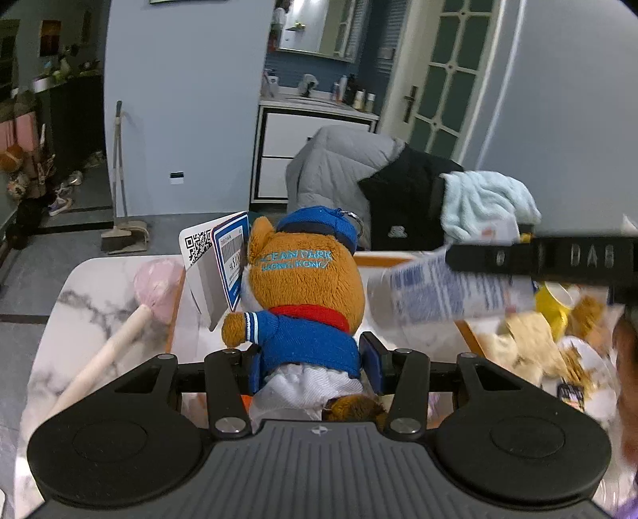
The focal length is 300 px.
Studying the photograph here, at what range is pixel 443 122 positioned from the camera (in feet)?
4.452

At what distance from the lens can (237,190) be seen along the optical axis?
1796 millimetres

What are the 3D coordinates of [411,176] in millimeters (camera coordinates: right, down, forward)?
(262, -258, 792)

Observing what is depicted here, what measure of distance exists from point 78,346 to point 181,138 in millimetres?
1503

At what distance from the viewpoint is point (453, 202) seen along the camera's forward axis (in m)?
0.665

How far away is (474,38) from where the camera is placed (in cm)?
98.8

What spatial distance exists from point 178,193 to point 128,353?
1604 mm

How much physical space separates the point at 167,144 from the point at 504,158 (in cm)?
168.5

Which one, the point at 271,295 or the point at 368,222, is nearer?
the point at 271,295

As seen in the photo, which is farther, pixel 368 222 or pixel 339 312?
pixel 368 222

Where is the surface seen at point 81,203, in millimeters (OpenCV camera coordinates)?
(-1906, -514, 1784)

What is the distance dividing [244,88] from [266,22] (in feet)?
1.322

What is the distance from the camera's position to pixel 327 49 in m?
1.892

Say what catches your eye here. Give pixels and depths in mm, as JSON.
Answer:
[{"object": "brown plush bear", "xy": [303, 288], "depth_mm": 130}, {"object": "yellow cup", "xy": [554, 304], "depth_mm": 419}, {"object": "pink-headed wooden mallet", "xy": [127, 334], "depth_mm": 289}]

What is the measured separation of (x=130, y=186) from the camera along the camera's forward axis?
149.8 centimetres

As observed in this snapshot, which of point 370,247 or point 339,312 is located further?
point 370,247

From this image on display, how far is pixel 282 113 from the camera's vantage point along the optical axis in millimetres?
1593

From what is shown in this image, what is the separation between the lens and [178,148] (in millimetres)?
1483
